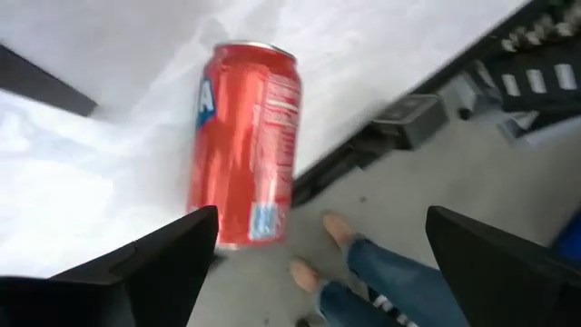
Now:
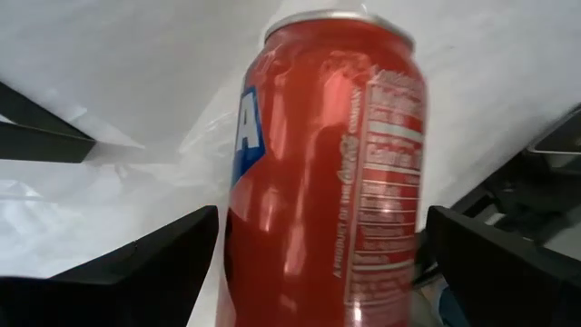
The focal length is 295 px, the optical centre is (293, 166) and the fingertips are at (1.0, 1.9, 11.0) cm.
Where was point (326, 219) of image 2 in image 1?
[245, 145]
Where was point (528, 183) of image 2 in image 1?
[374, 139]
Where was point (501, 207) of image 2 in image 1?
[356, 154]
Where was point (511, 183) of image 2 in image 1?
[363, 140]
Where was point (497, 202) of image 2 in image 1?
[355, 151]
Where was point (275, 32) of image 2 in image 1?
[221, 48]
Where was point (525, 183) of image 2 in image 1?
[369, 139]
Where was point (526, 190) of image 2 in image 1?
[369, 143]
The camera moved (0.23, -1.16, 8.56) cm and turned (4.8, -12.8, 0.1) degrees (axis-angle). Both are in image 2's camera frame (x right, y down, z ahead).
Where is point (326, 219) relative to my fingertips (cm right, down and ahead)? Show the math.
Match in image 1: (245, 145)
Lens distortion: small
Corrected for the turn = (245, 145) rotated by (-4.8, 12.8, -0.1) degrees = (311, 170)
Disparity in y = 170 - 219 = -49 px
Pixels from centre = 170 - 166 = 4 px
Depth = (focal length * move down - pixels from centre * move ahead) / disparity = (295 * (-1.16) - 4 * 8.56) / (-49) = (-342.2 - 34.24) / (-49) = -376.44 / (-49) = 7.7 cm
Right of the camera = (x - centre x) * depth / focal length = (326 - 293) * 7.7 / 295 = 0.9 cm
Down from the camera = (y - centre y) * depth / focal length = (219 - 166) * 7.7 / 295 = 1.4 cm
From the fingertips = (right, down, depth) - fingertips = (0.9, 1.4, 7.7) - (1.0, 1.9, 11.0) = (-0.1, -0.5, -3.3) cm
Between the fingers? maybe
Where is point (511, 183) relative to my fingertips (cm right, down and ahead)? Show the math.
Match in image 1: (363, 140)
Lens distortion: small
Corrected for the turn = (363, 140) rotated by (-4.8, 12.8, -0.1) degrees = (437, 164)
Disparity in x = 437 - 511 = -74 px
Pixels from centre = 437 - 293 = 144 px
Depth = (focal length * move right - pixels from centre * move ahead) / disparity = (295 * 0.23 - 144 * 8.56) / (-74) = (67.85 - 1232.64) / (-74) = -1164.79 / (-74) = 15.7 cm
Right of the camera ≈ 11.8 cm
Down from the camera ≈ 0.9 cm
From the fingertips = (right, down, depth) - fingertips = (11.8, 0.9, 15.7) - (1.0, 1.9, 11.0) = (10.8, -1.0, 4.7) cm
Between the fingers? no
